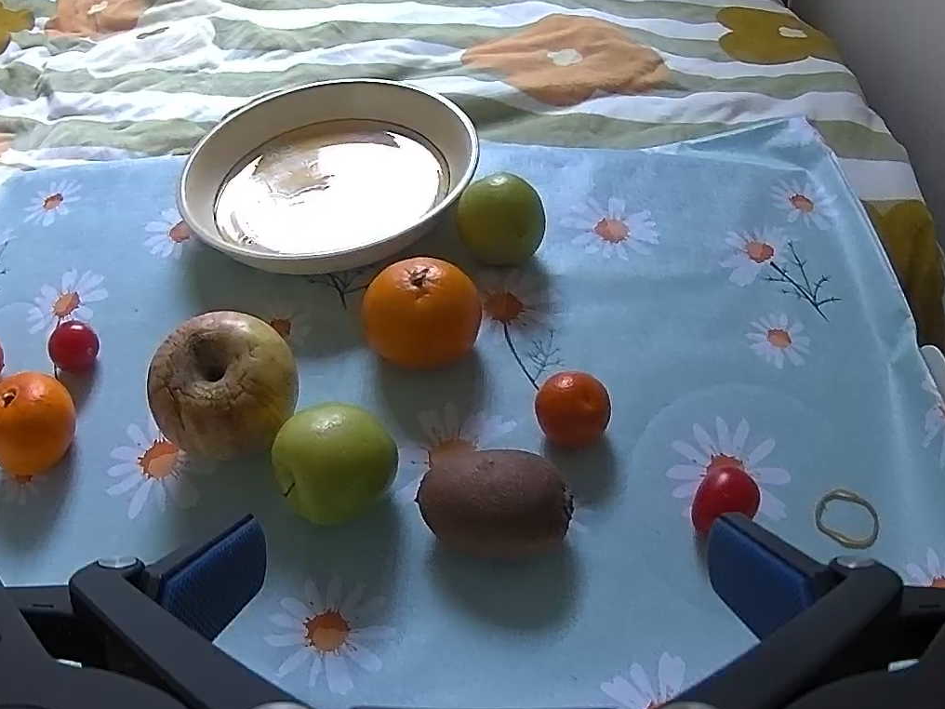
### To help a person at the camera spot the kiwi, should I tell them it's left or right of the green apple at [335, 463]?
right

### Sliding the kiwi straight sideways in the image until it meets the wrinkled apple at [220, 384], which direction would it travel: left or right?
left

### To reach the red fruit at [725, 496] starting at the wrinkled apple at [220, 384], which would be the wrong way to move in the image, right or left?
left

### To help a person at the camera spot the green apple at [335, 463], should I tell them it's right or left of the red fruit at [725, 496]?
left

